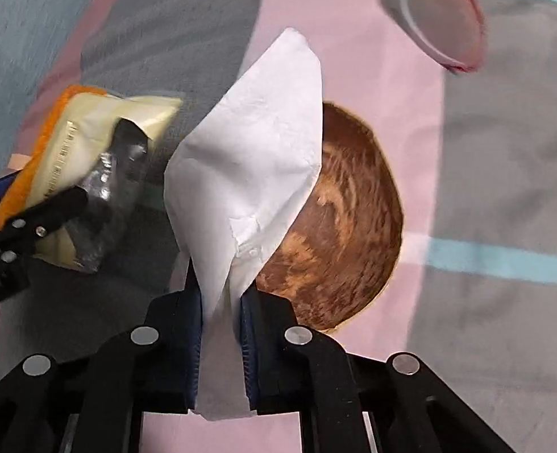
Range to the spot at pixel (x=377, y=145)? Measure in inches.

5.2 inches

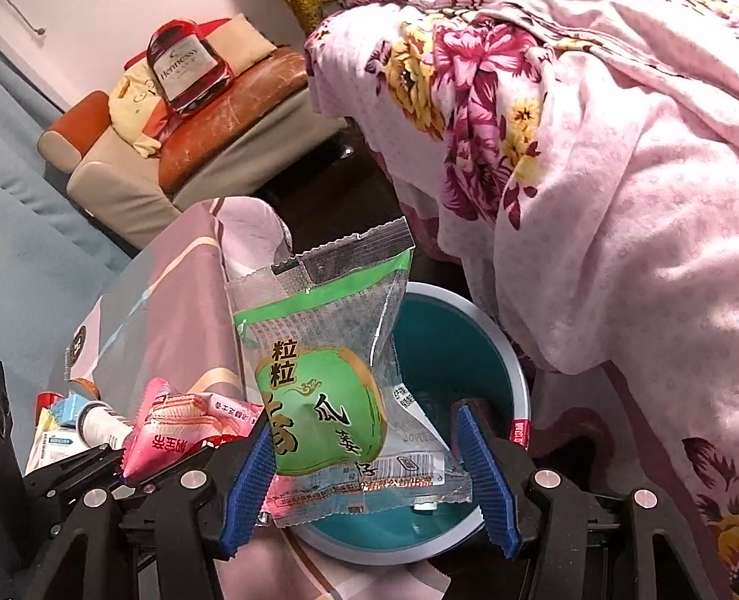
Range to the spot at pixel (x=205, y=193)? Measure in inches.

41.9 inches

